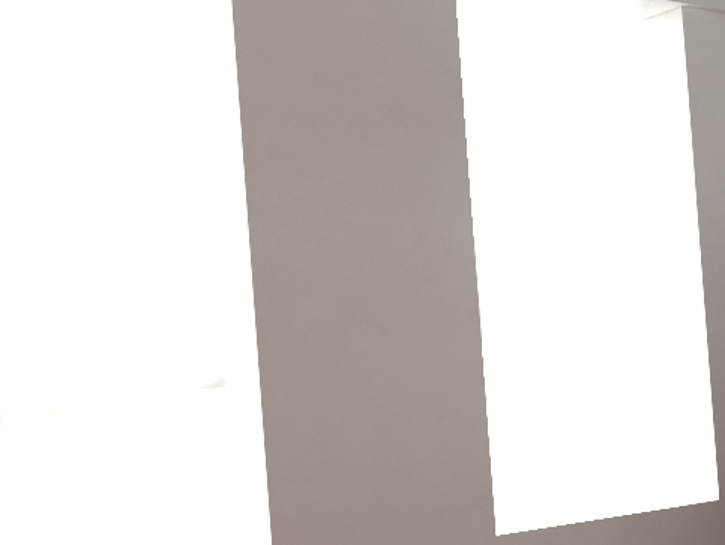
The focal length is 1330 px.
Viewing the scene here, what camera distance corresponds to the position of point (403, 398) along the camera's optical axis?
20.4ft

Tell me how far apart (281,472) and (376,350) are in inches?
29.8

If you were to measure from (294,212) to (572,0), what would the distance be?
232 cm

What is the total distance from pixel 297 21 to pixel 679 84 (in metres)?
2.57

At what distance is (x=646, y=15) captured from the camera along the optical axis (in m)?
7.79

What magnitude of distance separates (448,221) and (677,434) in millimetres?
2156

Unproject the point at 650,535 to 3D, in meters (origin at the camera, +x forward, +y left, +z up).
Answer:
(7.05, -1.54, -1.40)

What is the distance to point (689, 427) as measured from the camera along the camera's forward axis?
756 cm

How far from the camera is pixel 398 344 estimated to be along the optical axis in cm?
624

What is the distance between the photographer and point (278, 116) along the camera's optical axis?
6.00 m

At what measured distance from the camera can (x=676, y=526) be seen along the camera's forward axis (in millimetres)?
7168

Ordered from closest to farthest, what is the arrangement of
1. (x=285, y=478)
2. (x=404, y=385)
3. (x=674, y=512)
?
1. (x=285, y=478)
2. (x=404, y=385)
3. (x=674, y=512)

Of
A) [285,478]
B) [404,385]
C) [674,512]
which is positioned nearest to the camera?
[285,478]

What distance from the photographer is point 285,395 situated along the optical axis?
5.85 metres

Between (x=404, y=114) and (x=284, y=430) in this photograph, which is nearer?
(x=284, y=430)

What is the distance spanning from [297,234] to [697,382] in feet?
9.11

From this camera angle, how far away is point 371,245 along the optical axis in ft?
20.4

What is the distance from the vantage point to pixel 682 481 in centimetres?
760

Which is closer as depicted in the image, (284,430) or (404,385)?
(284,430)

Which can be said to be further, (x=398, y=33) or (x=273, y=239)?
(x=398, y=33)

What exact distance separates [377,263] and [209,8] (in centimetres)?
138

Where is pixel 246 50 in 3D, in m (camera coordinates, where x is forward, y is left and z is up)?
(5.95, 0.51, 0.97)

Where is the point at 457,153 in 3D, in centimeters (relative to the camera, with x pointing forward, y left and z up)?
(657, -46, 57)
